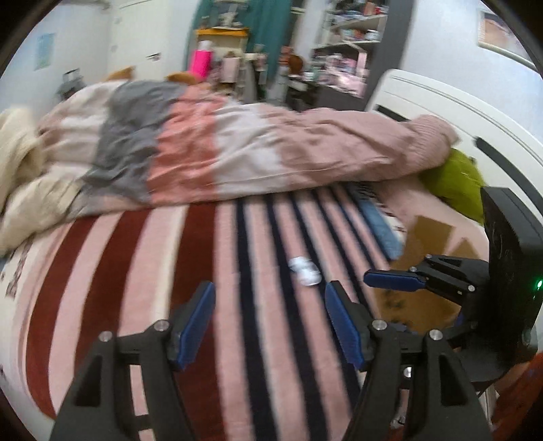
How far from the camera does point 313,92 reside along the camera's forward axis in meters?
1.268

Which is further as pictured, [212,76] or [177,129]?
[212,76]

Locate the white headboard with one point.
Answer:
(441, 112)

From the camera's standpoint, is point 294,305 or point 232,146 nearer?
point 294,305

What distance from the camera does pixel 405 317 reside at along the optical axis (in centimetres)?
25.1

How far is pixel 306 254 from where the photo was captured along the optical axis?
0.402 m

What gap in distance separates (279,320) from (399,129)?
0.574 metres

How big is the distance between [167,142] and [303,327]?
0.454m

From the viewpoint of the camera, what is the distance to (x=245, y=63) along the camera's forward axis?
1425 mm

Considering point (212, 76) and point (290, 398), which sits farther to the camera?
point (212, 76)

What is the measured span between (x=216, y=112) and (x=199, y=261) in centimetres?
39.8

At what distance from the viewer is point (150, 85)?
0.411 metres

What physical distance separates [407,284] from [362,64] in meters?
1.907

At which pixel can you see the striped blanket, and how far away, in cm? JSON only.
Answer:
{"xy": [204, 271], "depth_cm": 32.4}

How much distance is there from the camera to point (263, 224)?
1.450 feet

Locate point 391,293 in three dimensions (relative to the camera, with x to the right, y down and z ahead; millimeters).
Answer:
(207, 109, 300)

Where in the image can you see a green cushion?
[455,180]

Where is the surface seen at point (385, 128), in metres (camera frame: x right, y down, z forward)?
(0.330, -0.293, 0.481)

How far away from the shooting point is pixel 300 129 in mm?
511

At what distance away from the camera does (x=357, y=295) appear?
0.348m
